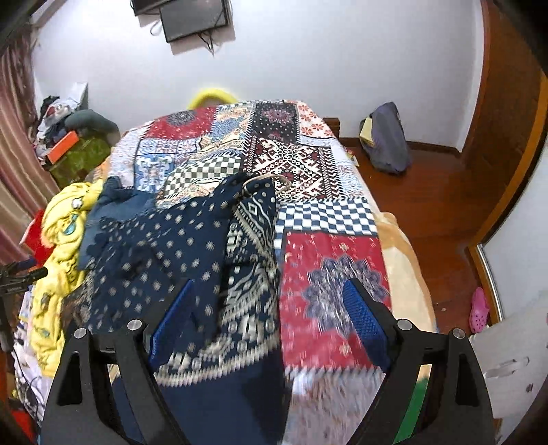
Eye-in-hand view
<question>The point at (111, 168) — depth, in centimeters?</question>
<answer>51.2 cm</answer>
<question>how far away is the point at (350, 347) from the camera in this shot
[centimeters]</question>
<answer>20.3 cm</answer>
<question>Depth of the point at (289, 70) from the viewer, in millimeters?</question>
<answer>1027 mm</answer>
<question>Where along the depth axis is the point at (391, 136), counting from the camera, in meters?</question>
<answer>1.066 m</answer>
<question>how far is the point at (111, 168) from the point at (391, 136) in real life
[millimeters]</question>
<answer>1431 mm</answer>
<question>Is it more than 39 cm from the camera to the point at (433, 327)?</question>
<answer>no</answer>
